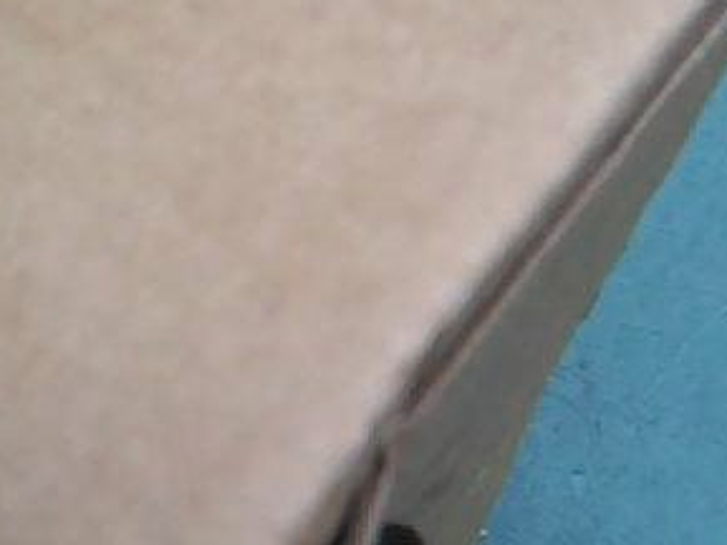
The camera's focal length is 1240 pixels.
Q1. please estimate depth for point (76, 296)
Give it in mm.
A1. 94 mm

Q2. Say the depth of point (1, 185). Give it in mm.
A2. 97 mm

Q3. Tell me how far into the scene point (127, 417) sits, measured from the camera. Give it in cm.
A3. 8.9 cm

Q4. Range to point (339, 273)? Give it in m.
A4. 0.098 m

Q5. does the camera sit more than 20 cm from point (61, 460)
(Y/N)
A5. N

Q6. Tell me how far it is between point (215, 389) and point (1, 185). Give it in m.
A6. 0.024 m

